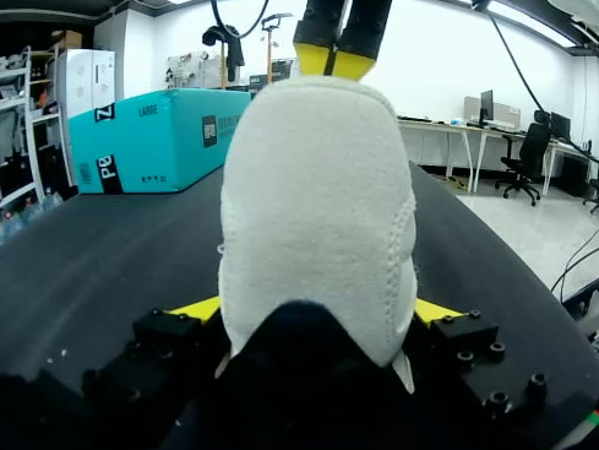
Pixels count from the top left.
Query: Who is nearer to the camera, the spot at (x=327, y=54) or the spot at (x=333, y=244)?
Result: the spot at (x=333, y=244)
Query: In this image, is the spot at (x=409, y=110) over 120 centimetres away from the camera? True or false?
Result: true
Query: Compute the depth of the spot at (x=484, y=226) in camera coordinates. Don't use digits.
Result: twenty-four centimetres
Query: Give an estimate of the distance between the spot at (x=431, y=38) and the spot at (x=327, y=54). Don't use digits.
Result: three hundred forty-five centimetres
Query: What's the camera's distance to the spot at (x=431, y=38)? Don't use digits.
Result: two hundred twenty-four centimetres
